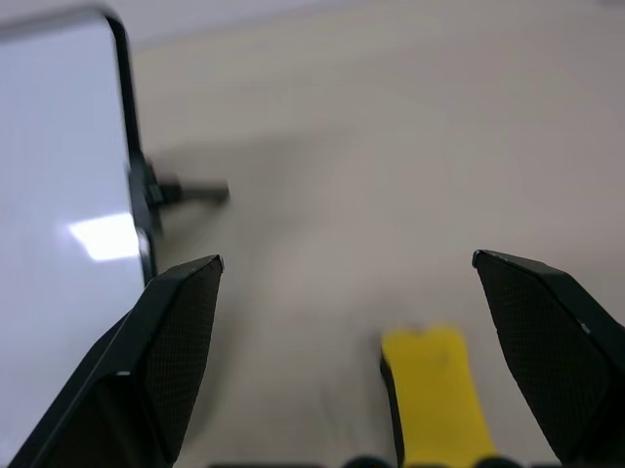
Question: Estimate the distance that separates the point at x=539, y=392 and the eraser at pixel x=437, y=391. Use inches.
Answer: Approx. 4 inches

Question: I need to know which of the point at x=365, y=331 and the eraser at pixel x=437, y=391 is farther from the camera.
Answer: The point at x=365, y=331

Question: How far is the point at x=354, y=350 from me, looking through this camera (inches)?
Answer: Approx. 8 inches

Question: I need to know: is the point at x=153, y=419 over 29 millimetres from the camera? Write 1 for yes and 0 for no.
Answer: 1

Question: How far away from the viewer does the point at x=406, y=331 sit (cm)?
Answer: Approx. 19 centimetres

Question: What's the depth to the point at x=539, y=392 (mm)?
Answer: Approx. 76 millimetres

